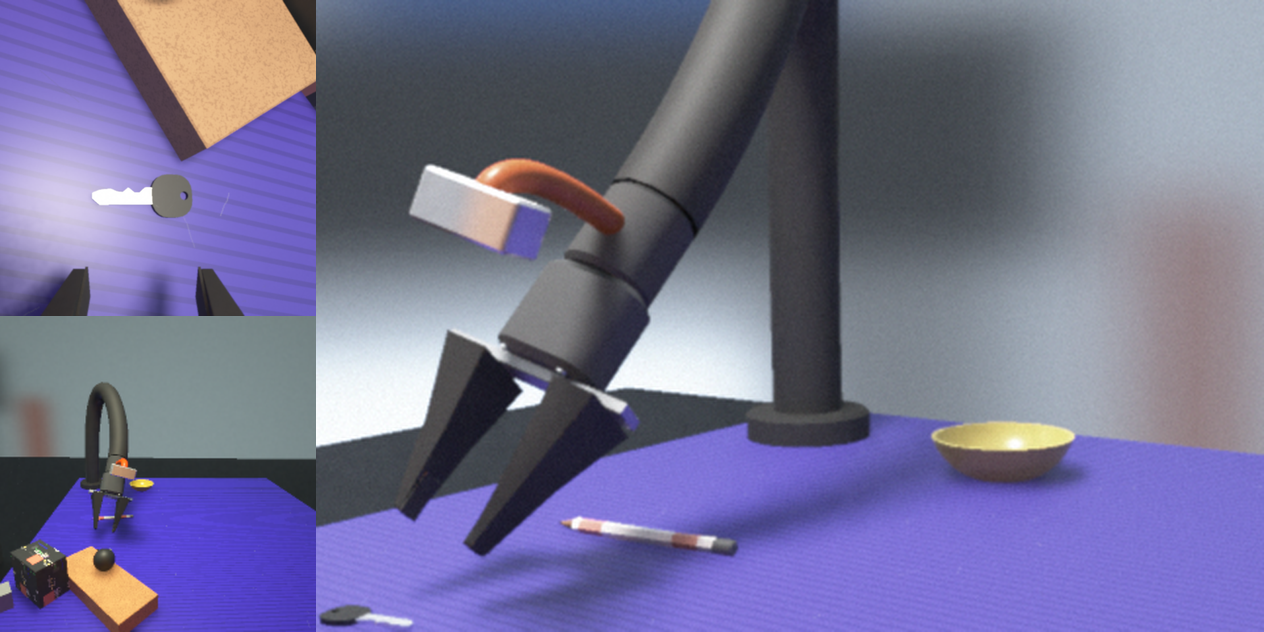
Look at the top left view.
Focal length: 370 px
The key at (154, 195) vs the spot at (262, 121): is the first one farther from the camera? Nope.
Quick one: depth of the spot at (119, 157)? 17.0 centimeters.
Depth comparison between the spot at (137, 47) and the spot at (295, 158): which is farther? The spot at (295, 158).
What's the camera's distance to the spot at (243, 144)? 19.3 centimeters.
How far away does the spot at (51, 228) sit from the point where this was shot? 15.3 centimeters.
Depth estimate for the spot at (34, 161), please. 15.6 centimeters.
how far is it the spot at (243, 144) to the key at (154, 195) 5.8 centimeters.
